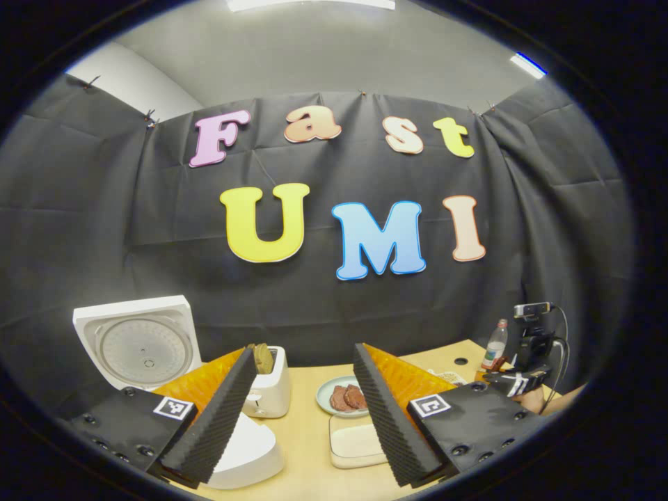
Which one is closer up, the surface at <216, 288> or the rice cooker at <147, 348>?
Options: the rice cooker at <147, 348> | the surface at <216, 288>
the rice cooker at <147, 348>
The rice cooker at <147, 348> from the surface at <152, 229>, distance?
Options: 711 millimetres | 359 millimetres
711 millimetres
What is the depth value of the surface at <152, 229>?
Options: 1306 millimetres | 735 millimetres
735 millimetres
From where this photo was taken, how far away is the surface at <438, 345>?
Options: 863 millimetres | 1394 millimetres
863 millimetres
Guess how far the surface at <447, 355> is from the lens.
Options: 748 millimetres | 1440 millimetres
748 millimetres
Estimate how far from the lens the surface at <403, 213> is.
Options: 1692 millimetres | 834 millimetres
834 millimetres
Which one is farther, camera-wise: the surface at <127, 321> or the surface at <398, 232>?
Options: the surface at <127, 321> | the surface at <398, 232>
the surface at <398, 232>
